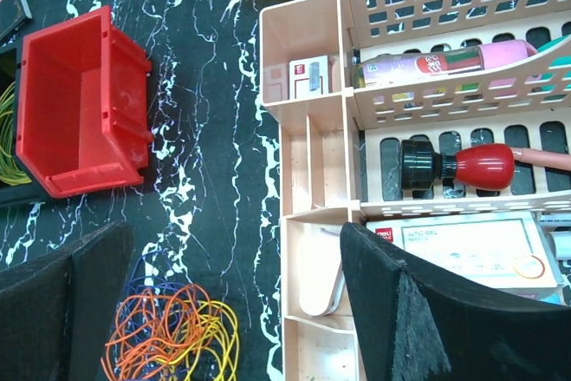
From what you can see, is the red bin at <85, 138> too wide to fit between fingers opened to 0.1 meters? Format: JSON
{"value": true}
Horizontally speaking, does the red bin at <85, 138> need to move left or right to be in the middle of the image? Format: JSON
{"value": "right"}
